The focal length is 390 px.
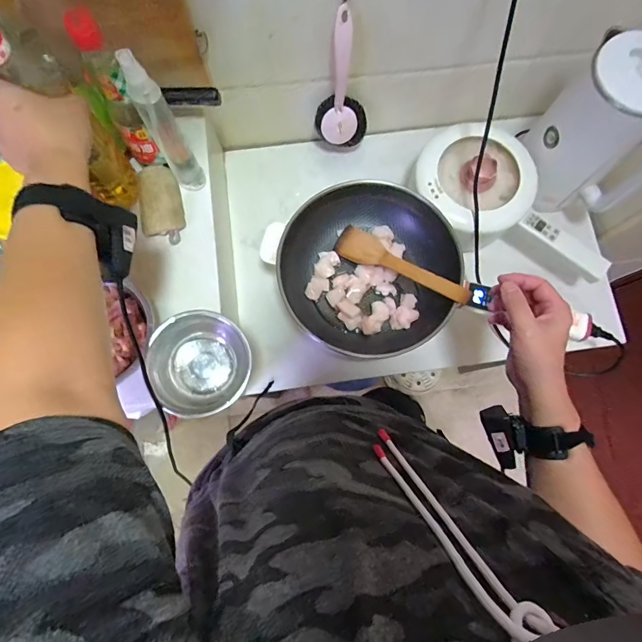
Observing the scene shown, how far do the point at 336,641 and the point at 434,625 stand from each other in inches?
1.93

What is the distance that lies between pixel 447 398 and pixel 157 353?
100.5cm

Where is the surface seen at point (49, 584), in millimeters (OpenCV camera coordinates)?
(-109, 106, 156)

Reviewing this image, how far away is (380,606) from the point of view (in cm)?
18.5

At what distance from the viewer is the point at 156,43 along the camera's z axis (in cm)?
50.5

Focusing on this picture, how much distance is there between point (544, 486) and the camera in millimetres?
433

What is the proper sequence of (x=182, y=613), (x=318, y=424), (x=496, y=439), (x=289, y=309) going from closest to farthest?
(x=182, y=613)
(x=318, y=424)
(x=496, y=439)
(x=289, y=309)

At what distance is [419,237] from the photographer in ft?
2.082

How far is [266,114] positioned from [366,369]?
19.46 inches

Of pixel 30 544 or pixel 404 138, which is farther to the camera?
pixel 404 138

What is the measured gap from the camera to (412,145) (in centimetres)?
67.7

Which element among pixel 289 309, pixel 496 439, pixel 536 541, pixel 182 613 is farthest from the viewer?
pixel 289 309

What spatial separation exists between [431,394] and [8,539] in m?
1.226

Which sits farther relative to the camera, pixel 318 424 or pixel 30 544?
pixel 318 424

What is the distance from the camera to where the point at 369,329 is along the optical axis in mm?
628

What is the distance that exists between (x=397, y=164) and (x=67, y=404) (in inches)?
25.38

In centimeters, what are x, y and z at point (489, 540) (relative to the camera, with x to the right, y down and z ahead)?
(11.0, 14.3, 25.3)

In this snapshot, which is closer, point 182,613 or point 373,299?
point 182,613

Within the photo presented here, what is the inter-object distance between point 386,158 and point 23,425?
0.671 metres

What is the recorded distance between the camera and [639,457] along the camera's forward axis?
0.697 metres

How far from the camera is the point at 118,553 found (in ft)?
0.583

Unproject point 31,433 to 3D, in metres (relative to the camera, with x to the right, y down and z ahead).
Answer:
(-0.154, 0.060, 0.206)

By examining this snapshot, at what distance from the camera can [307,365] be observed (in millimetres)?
671
